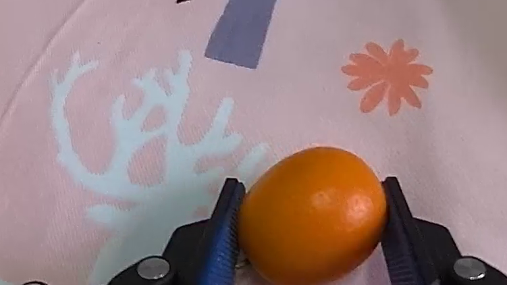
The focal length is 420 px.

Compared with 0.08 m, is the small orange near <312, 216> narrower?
Yes.
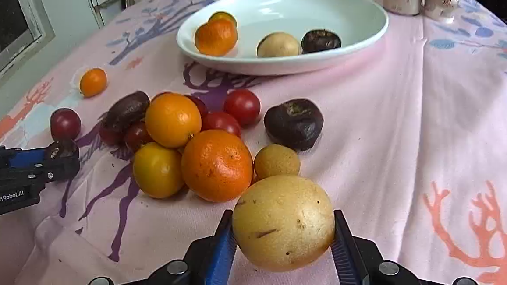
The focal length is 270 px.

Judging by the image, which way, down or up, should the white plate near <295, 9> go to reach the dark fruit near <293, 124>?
down
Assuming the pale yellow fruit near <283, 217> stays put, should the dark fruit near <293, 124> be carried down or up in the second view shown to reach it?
down
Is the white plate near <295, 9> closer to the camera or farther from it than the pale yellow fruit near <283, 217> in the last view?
farther
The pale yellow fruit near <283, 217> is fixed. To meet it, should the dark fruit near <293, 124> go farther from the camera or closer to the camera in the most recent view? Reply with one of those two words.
closer
